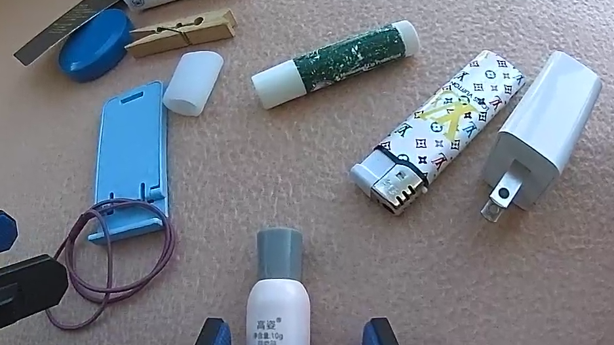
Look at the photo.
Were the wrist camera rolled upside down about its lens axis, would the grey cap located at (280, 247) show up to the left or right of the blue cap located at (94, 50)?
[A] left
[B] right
A
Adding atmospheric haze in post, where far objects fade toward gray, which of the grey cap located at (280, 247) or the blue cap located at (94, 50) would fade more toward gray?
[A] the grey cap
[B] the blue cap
B
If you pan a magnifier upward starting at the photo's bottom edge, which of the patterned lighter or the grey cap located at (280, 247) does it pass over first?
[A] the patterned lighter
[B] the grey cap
B
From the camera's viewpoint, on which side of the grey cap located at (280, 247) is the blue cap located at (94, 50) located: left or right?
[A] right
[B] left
B
